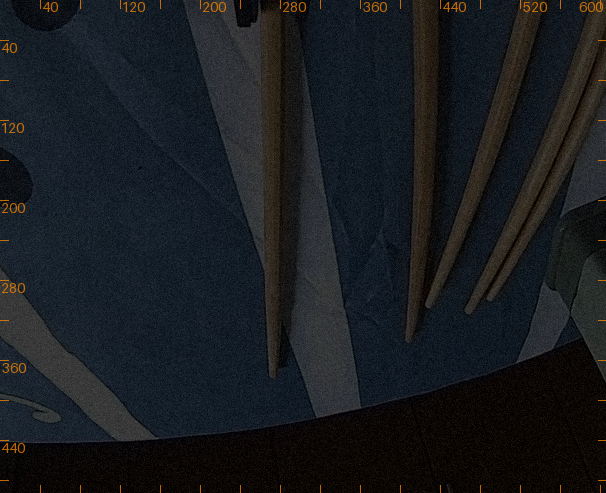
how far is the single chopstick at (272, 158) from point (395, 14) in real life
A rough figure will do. 2 in
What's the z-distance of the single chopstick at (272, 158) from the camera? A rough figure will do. 6 in
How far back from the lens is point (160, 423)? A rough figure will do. 12 in
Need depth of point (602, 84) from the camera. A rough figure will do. 6 in
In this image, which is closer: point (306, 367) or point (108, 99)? Point (108, 99)
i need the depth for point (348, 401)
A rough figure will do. 12 in
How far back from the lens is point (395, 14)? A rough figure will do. 5 in
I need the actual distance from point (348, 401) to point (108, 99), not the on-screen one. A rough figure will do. 9 in
